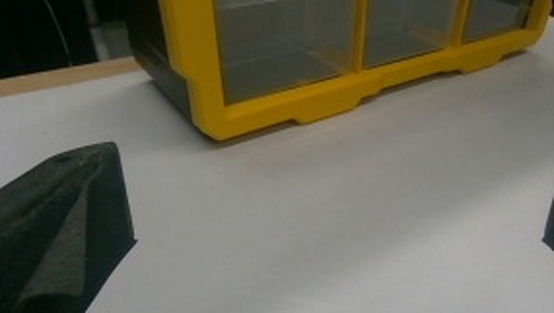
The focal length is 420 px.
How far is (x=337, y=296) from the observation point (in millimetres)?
190

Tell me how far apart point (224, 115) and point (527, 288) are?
0.205 m

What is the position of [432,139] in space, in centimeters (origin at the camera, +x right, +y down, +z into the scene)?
(11.7, -1.3, 30.9)

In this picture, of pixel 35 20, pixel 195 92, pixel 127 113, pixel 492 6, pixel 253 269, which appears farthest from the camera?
pixel 35 20

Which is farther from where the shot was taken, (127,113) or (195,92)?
(127,113)

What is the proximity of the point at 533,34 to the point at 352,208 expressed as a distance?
0.343m

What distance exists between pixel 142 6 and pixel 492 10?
0.321 m

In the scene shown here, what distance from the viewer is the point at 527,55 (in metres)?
0.453

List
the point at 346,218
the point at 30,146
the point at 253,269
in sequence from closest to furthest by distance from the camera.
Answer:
1. the point at 253,269
2. the point at 346,218
3. the point at 30,146

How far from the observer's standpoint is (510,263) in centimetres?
20.2

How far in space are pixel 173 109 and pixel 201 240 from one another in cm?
16.2

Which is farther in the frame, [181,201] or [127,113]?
[127,113]

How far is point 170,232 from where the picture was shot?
9.13 inches

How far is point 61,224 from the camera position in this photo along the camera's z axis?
71 millimetres

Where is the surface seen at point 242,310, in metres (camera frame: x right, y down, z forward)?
(-0.015, 0.069, 0.186)

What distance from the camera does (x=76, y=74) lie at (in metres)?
0.422

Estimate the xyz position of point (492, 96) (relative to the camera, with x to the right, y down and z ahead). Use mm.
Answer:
(196, -55, 369)

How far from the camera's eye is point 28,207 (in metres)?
0.066

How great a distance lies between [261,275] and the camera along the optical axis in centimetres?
20.3

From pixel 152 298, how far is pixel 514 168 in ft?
0.786

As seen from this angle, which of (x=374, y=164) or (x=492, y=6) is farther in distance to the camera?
(x=492, y=6)

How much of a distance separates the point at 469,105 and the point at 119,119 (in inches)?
11.31

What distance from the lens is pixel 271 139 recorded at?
1.027 ft
